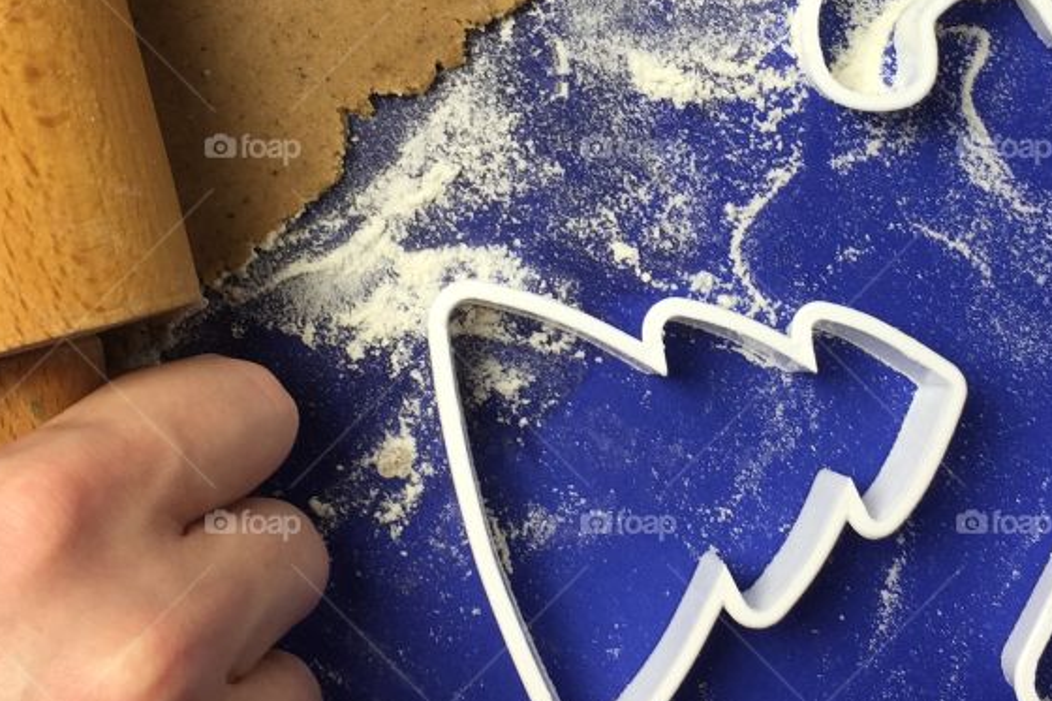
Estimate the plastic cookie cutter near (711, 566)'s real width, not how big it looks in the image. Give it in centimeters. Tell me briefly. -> In reality, the plastic cookie cutter near (711, 566) is 8.0 cm wide.
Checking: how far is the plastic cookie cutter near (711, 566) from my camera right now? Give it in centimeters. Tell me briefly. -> The plastic cookie cutter near (711, 566) is at a depth of 33.0 cm.
